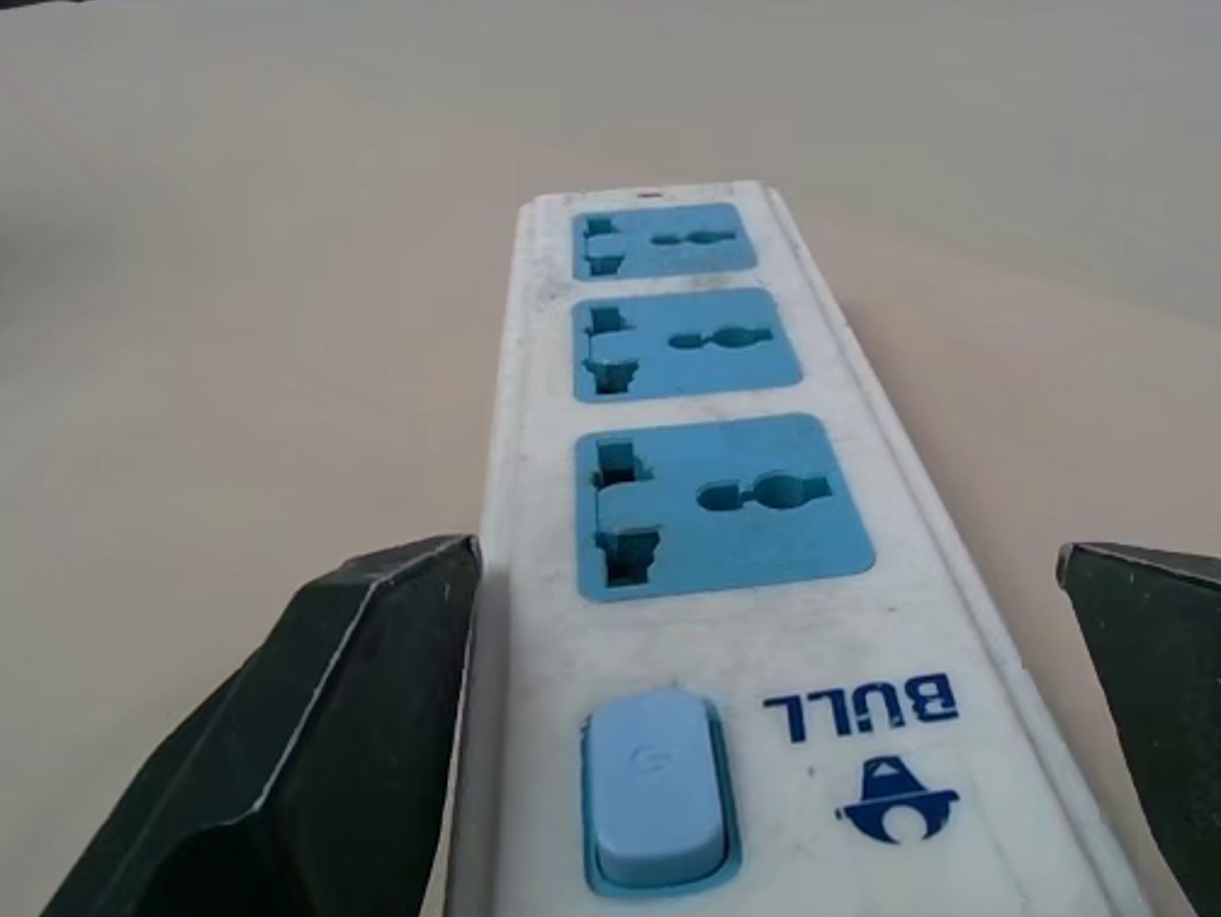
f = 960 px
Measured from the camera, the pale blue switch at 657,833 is 7.8 centimetres away.
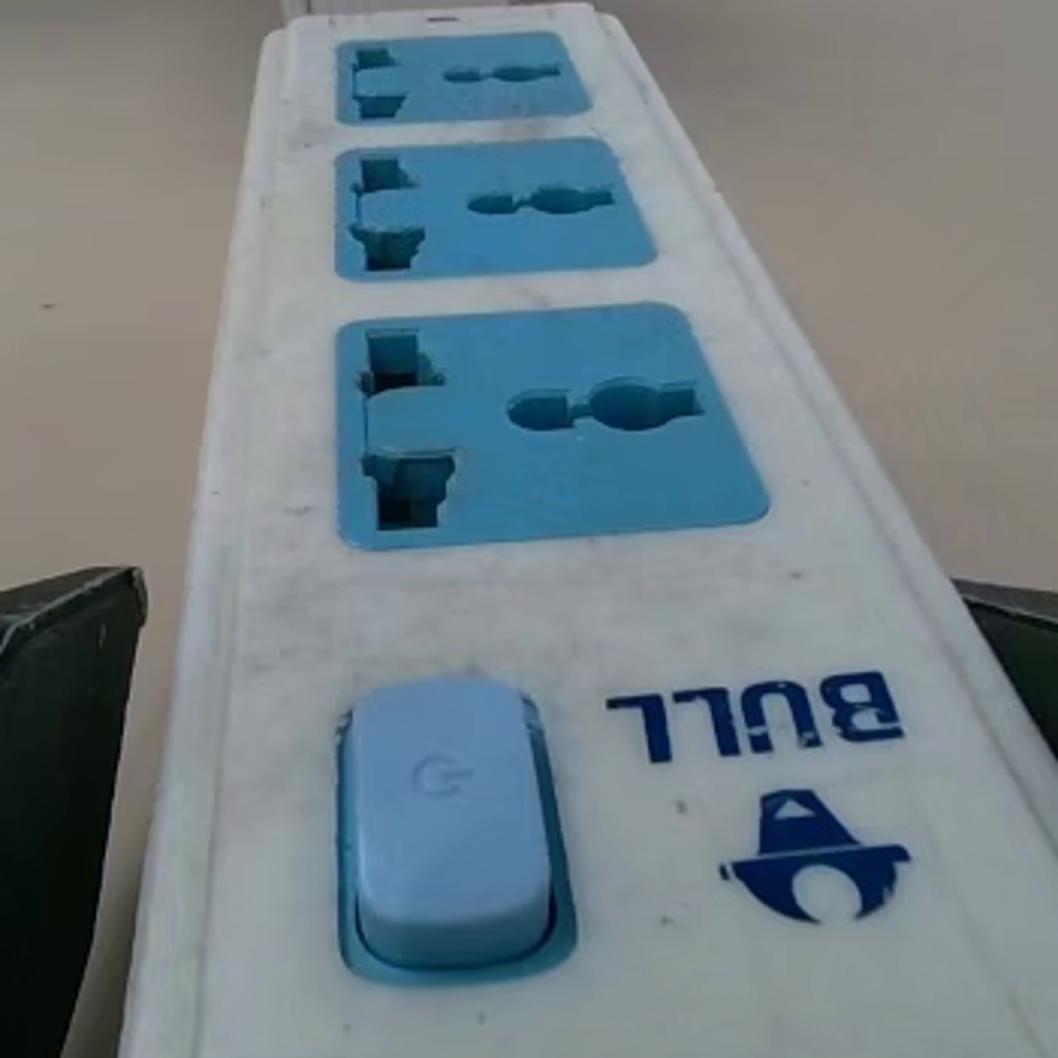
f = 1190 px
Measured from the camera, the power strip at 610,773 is 7.3 centimetres away.
